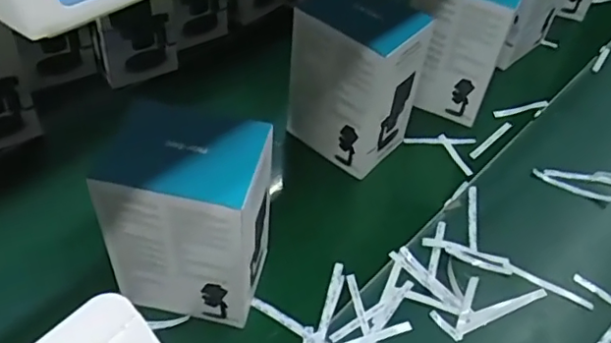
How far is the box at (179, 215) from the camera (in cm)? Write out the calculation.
Endpoints: (179, 107), (179, 314)
Physical size ~ 22.7 cm
Apparent size = 314 - 107 = 207 px
Focal length ~ 590 px
Distance from the camera = focal length * physical size / apparent size = 590 * 22.7 / 207 = 64.7 cm
